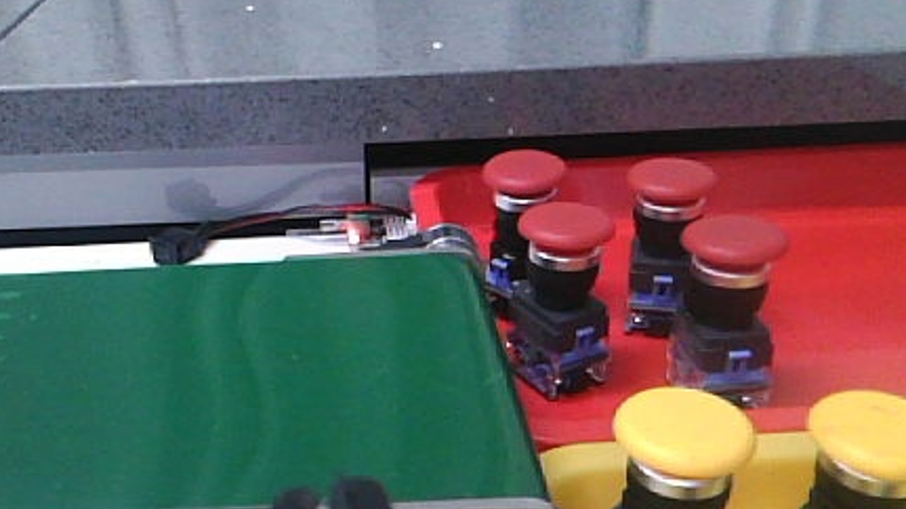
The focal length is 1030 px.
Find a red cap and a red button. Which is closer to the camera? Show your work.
Red cap: pixel (562, 228), depth ≈ 41.4 cm
Red button: pixel (520, 171), depth ≈ 46.6 cm
Depths: 41.4 < 46.6
Closer to the camera: red cap
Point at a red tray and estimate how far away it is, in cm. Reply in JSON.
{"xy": [883, 291], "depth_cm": 51.0}
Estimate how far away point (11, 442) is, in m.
0.316
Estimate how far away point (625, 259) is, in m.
0.548
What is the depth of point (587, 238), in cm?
40.8
